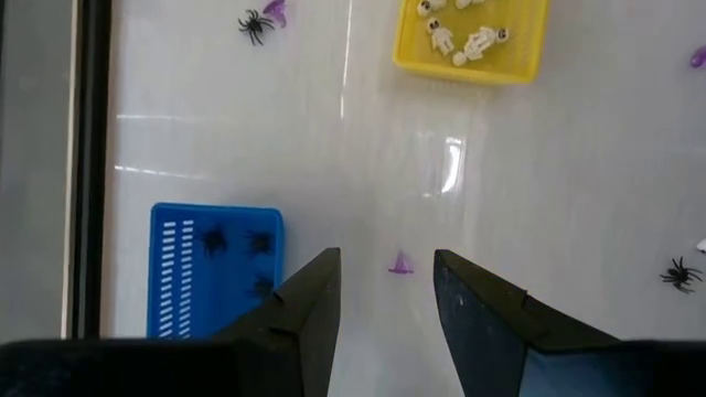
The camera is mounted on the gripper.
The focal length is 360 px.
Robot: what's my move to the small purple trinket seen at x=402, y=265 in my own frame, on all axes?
0.033 meters to the right, 0.118 meters down and 0.205 meters forward to get there.
